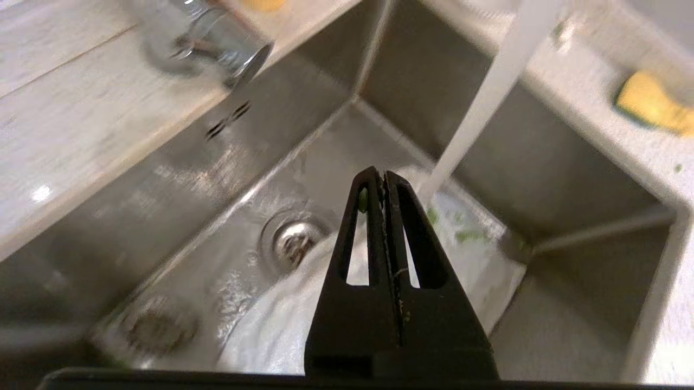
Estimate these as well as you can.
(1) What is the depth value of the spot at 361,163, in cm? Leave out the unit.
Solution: 54.8
